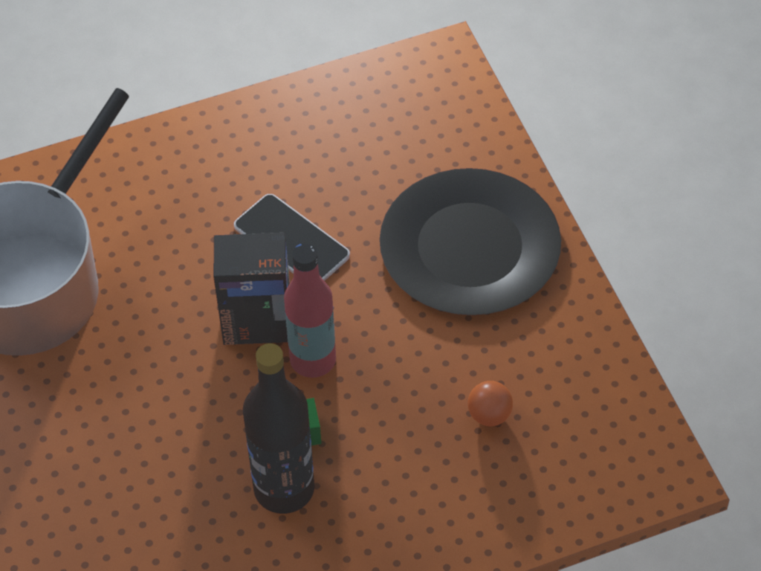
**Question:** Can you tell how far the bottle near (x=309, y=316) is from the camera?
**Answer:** 2.42 metres

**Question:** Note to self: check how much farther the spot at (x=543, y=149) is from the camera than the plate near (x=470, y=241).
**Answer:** 0.91 metres

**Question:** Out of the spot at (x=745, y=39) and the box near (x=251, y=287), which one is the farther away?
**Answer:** the spot at (x=745, y=39)

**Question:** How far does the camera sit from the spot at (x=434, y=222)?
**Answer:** 2.67 metres

